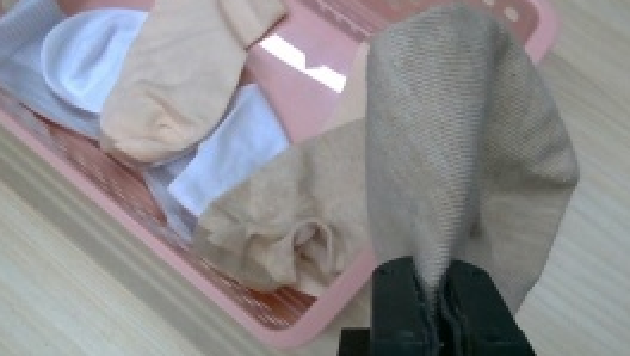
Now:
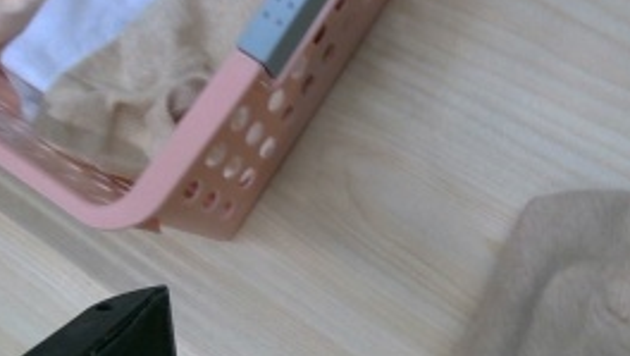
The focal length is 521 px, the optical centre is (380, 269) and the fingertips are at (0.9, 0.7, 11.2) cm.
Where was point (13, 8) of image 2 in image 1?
[172, 144]
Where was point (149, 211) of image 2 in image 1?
[307, 338]
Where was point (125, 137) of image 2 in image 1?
[253, 257]
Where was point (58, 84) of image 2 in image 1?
[209, 213]
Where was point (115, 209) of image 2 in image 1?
[285, 333]
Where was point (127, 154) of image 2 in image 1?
[255, 270]
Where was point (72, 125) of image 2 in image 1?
[222, 248]
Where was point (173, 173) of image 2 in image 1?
[329, 313]
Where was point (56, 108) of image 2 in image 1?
[213, 236]
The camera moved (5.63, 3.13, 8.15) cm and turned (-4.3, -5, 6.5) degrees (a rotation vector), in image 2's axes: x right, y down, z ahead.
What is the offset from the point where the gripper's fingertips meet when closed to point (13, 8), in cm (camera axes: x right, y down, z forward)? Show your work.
Match in image 1: (172, 144)
Lens distortion: small
Corrected for the turn = (172, 144) rotated by (4.3, 5, -6.5) degrees = (205, 128)
Parallax in x = 205 − 13 = 192 px
Pixels from centre = 205 − 380 = -175 px
Depth = (focal length × move right − pixels from centre × move ahead) ÷ parallax = (521 × 5.63 − (-175) × 8.15) ÷ 192 = (2933.23 − (-1426.25)) ÷ 192 = 4359.48 ÷ 192 = 22.7 cm
Right of the camera ≈ -16.2 cm
Down from the camera ≈ -11.5 cm
Offset = (right, down, depth) − fingertips = (-16.2, -11.5, 22.7) − (0.9, 0.7, 11.2) = (-17.1, -12.2, 11.5) cm
Between the fingers? no
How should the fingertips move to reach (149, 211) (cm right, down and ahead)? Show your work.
Match in image 1: (307, 338)
Lens distortion: small
Corrected for the turn = (307, 338) rotated by (4.3, 5, -6.5) degrees = (359, 303)
Parallax in x = 359 − 149 = 210 px
Pixels from centre = 359 − 380 = -21 px
Depth = (focal length × move right − pixels from centre × move ahead) ÷ parallax = (521 × 5.63 − (-21) × 8.15) ÷ 210 = (2933.23 − (-171.15)) ÷ 210 = 3104.38 ÷ 210 = 14.8 cm
Right of the camera = (x − centre x) × depth ÷ focal length = (149 − 380) × 14.8 ÷ 521 = -6.6 cm
Down from the camera = (y − centre y) × depth ÷ focal length = (211 − 269) × 14.8 ÷ 521 = -1.6 cm
Offset = (right, down, depth) − fingertips = (-6.6, -1.6, 14.8) − (0.9, 0.7, 11.2) = (-7.5, -2.3, 3.6) cm
Between the fingers? no
